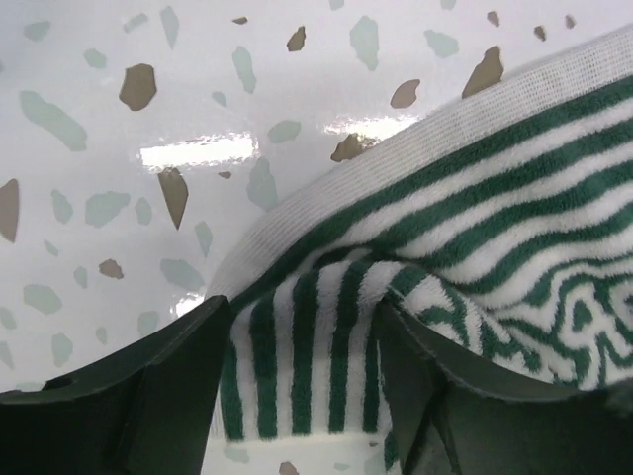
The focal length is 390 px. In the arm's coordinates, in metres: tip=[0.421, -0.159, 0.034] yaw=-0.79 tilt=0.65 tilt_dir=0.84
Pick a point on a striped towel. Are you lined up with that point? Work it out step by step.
Striped towel: at (487, 217)
Spot straight below the gripper: (302, 298)
Gap right in the picture ≈ 0.075 m
Gap up in the picture ≈ 0.033 m
Picture right, in the arm's axes = (cos(yaw), sin(yaw)) = (cos(-0.79), sin(-0.79)) = (0.704, -0.710)
Picture up, in the arm's axes = (-sin(yaw), cos(yaw)) = (0.710, 0.704)
Move = gap right × picture right + gap up × picture up = 0.075 × (0.704, -0.710) + 0.033 × (0.710, 0.704) = (0.076, -0.030) m
Target = tip + move = (0.421, -0.159) + (0.076, -0.030) = (0.497, -0.189) m
Length of the move = √(0.076² + (-0.030)²) = 0.082 m
Lined up (within 0.02 m)? 0.082 ≥ 0.02, so no
